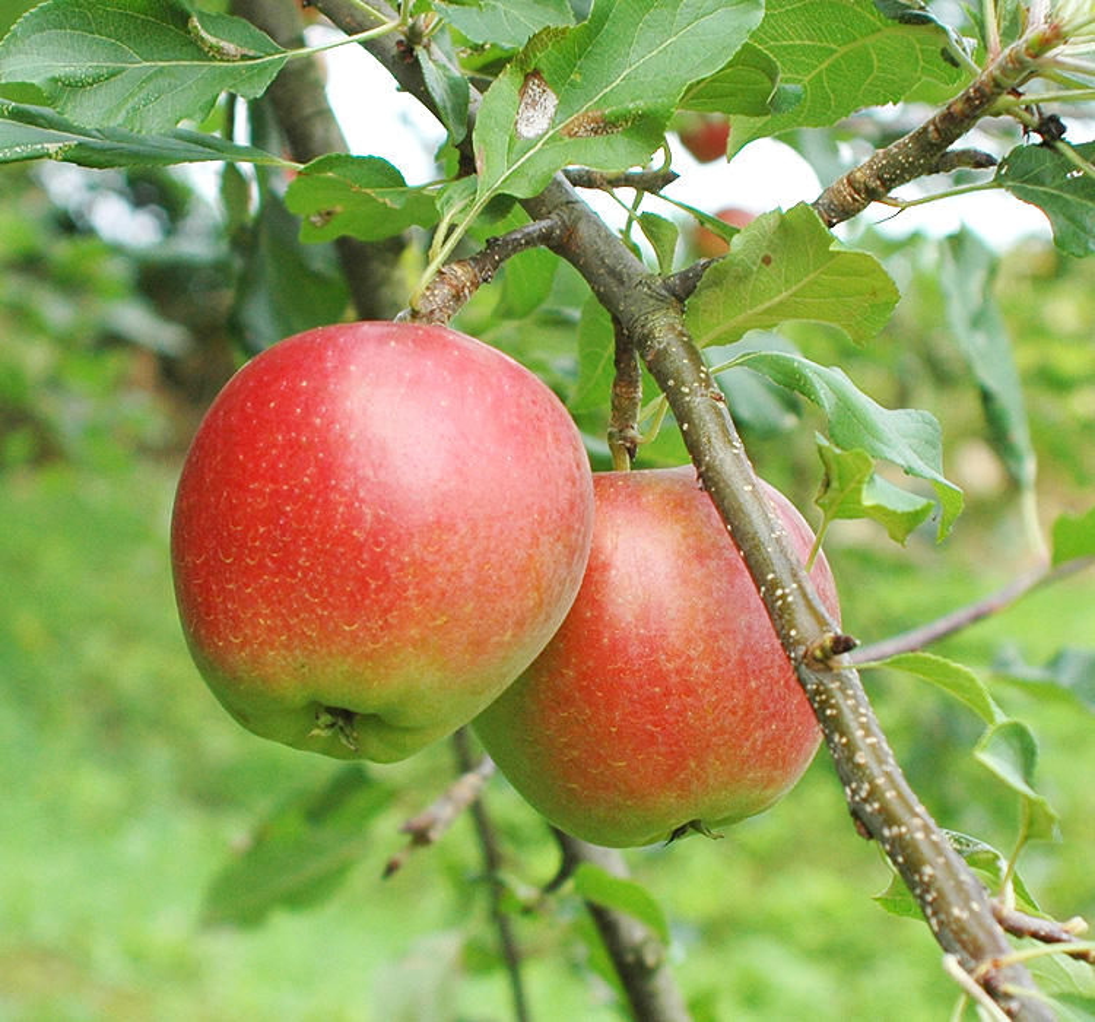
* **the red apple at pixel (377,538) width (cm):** 7.4
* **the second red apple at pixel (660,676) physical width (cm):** 6.5
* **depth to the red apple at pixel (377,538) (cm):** 29.5
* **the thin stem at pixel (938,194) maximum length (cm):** 2.3
